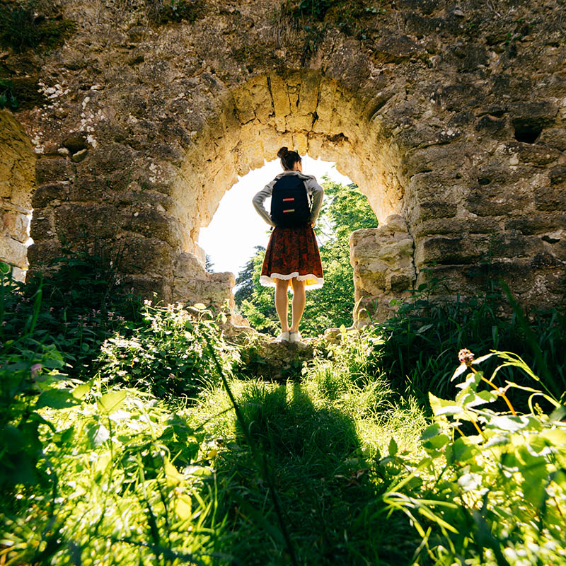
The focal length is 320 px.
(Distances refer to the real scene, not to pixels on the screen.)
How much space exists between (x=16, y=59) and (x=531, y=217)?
17.1 feet

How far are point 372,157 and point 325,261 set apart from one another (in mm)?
7310

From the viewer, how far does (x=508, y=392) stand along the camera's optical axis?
1.90 metres

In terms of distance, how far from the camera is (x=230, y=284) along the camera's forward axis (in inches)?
120

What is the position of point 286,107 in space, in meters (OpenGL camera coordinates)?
(0.04, 1.96, -3.54)

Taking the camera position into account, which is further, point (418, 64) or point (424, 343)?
point (418, 64)

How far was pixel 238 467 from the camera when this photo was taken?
3.93ft

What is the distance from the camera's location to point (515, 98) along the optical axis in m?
2.98

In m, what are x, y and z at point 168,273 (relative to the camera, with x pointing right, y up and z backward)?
(-1.07, 0.09, -2.97)

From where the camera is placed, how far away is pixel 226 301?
9.80 ft

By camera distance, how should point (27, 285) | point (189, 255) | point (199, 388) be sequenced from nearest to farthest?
1. point (199, 388)
2. point (27, 285)
3. point (189, 255)

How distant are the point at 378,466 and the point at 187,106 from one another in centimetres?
344

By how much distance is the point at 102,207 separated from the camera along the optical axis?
3.02 metres

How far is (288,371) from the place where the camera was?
2.75m

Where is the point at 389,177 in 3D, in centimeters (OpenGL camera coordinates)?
(114, 113, -339)

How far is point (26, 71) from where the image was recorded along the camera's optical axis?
324cm

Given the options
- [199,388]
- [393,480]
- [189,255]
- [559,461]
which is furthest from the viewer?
[189,255]

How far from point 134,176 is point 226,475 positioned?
286 cm

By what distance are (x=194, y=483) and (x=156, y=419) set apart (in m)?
0.46

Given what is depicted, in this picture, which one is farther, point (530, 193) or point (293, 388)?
point (530, 193)

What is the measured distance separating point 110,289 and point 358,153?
3.01 m

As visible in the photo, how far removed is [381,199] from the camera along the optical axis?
3.73m

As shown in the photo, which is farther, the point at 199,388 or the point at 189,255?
the point at 189,255
